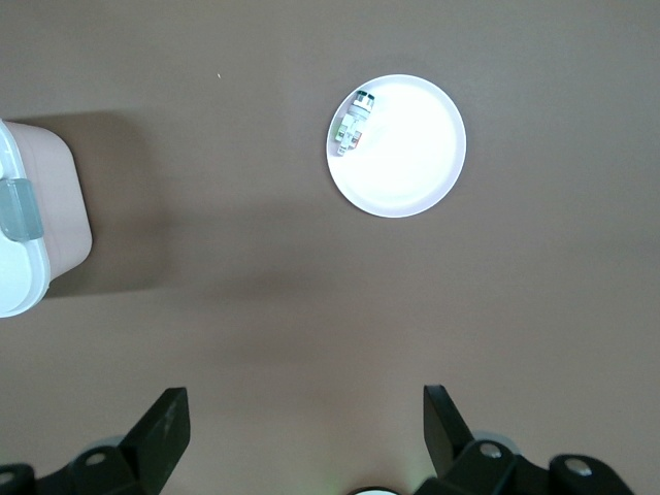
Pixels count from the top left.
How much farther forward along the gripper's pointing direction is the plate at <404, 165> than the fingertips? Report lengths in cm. 40.0 cm
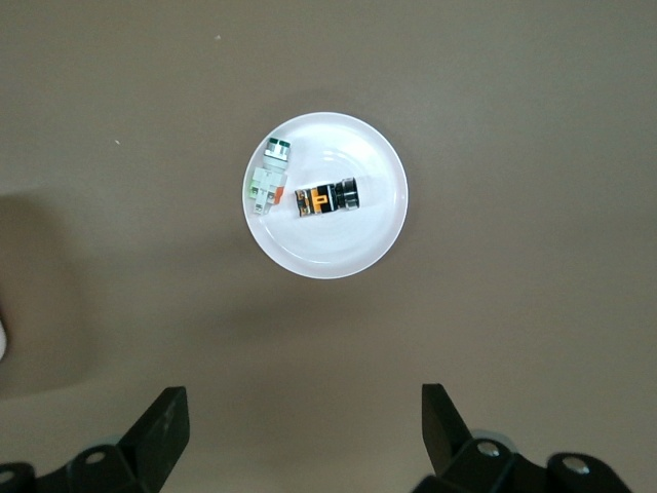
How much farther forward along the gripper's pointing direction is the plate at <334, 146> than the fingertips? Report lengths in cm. 29.8 cm
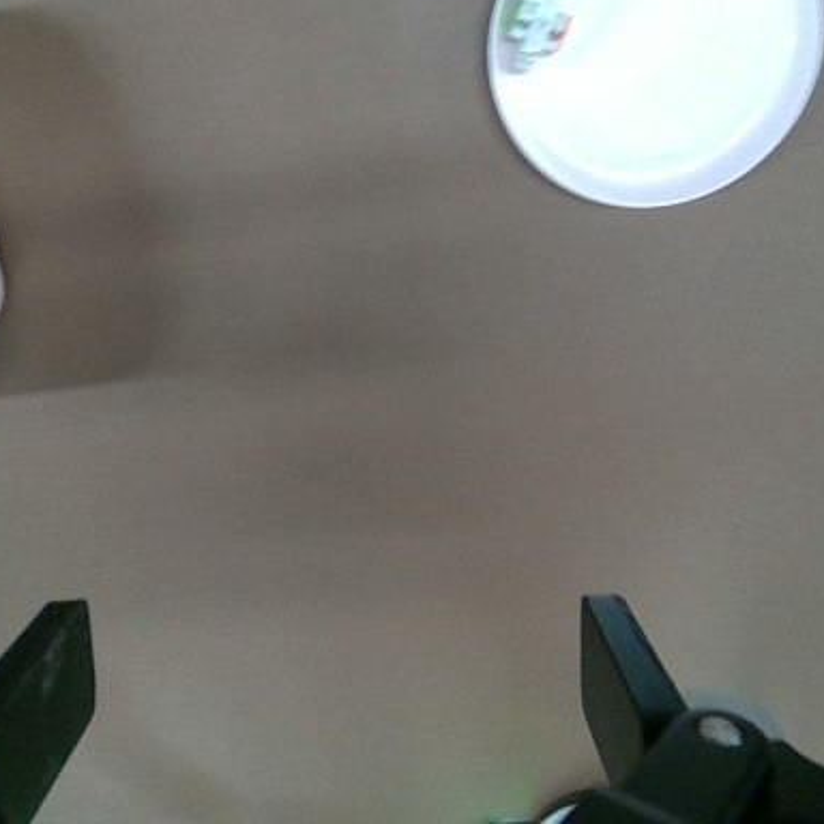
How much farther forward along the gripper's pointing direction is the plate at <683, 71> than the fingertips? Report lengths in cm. 34.4 cm
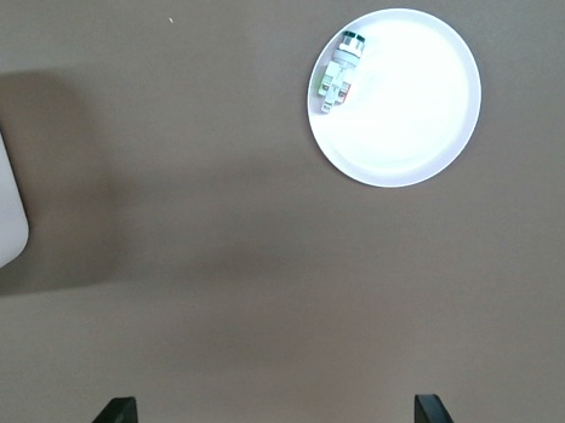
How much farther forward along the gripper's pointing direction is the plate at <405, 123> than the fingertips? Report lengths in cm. 37.4 cm
